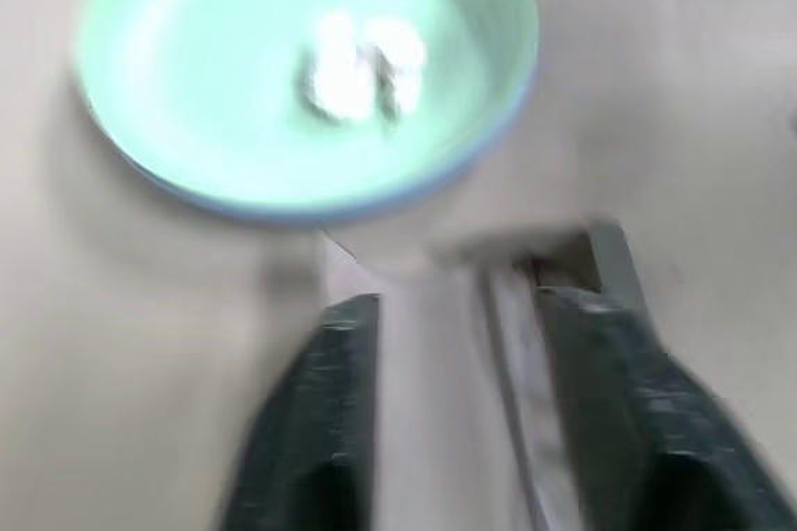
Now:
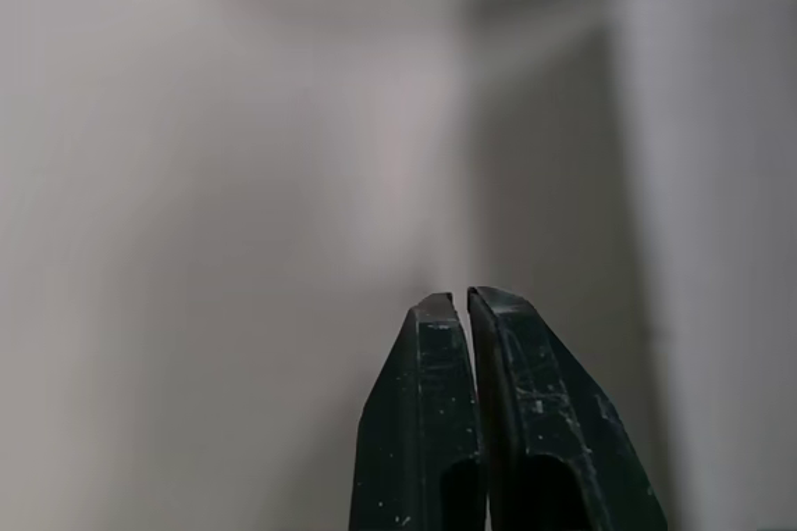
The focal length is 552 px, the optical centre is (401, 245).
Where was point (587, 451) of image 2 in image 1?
on the gripper
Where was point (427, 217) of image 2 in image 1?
[221, 407]
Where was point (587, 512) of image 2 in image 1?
on the gripper
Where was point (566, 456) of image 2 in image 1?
on the gripper
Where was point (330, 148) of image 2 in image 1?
[144, 353]
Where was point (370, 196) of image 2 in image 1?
[175, 392]
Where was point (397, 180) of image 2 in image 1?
[198, 378]
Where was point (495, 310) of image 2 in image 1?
on the gripper
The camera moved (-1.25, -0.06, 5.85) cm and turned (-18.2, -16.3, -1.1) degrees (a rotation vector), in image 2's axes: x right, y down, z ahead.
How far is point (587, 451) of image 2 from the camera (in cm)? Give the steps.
In image 1: it moves with the camera, so can't triangulate
Depth ≈ 6.1 cm
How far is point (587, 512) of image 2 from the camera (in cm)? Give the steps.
In image 1: it moves with the camera, so can't triangulate
Depth ≈ 5.7 cm
